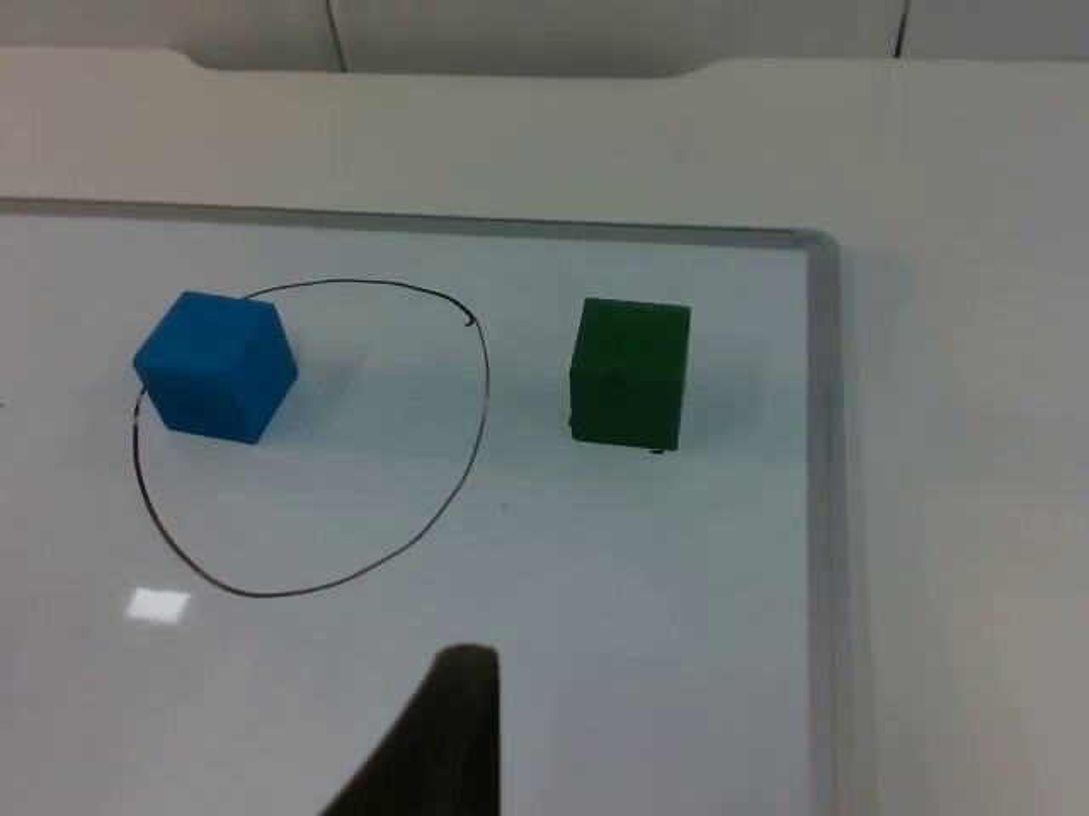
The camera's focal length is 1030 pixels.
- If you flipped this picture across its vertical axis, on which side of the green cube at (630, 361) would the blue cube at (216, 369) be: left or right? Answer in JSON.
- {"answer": "right"}
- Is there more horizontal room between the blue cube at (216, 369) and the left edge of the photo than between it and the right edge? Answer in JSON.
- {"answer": "no"}
